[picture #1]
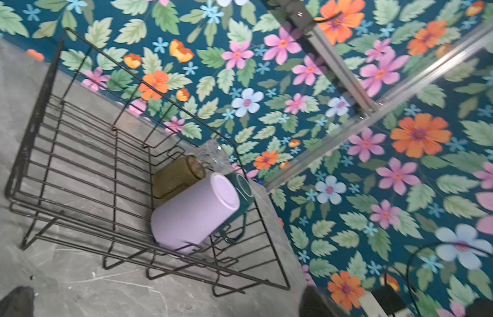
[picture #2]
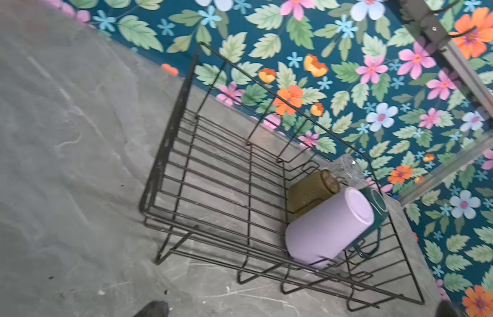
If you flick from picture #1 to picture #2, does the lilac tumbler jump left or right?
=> Right
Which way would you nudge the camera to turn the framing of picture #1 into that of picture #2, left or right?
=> Left
